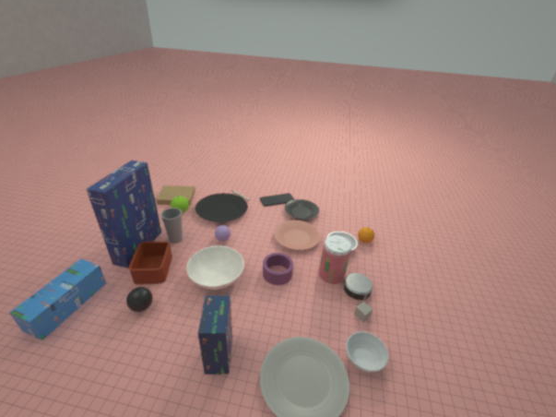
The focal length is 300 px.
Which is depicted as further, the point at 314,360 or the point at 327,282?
the point at 327,282

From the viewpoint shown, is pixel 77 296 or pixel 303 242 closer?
pixel 77 296

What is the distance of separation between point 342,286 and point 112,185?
0.734 metres

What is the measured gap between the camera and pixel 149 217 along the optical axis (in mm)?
1019

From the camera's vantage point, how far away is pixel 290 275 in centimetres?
94.0

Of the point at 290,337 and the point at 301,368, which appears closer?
the point at 301,368

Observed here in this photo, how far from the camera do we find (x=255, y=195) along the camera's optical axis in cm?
136.1

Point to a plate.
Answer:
(301, 208)

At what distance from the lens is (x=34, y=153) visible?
1584 mm

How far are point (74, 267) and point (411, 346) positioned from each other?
37.20 inches

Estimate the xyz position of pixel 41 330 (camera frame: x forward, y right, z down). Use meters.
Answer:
(0.733, -0.578, 0.299)

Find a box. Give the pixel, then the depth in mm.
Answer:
[125,210], 894 mm

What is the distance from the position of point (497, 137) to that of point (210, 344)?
2440 mm

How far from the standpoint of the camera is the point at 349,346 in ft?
2.484

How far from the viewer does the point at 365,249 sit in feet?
3.587

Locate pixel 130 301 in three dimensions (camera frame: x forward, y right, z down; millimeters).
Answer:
(790, -387, 244)

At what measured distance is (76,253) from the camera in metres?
1.000

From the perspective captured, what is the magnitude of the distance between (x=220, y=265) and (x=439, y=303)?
26.85 inches

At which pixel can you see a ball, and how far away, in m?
(139, 299), 0.792 m

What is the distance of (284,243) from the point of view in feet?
3.547
